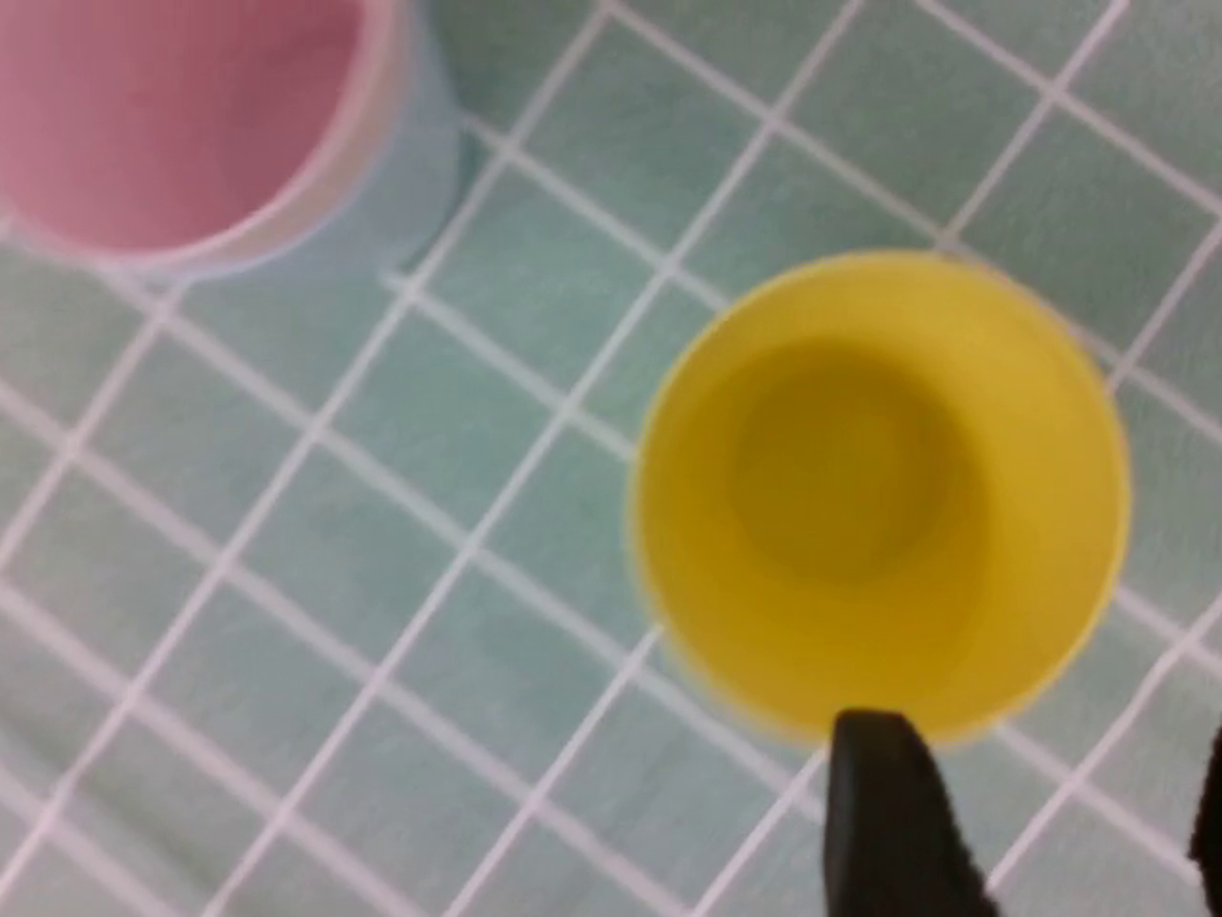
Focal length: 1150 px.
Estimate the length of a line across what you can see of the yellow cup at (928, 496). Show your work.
Real size ≈ 8.0 cm
Edge pixels: (636, 487), (1131, 503)
Size in pixels = √((1131 - 636)² + (503 - 487)²) = 495 px
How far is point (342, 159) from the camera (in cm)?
19.5
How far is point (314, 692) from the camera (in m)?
0.293
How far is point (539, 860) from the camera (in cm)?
29.0
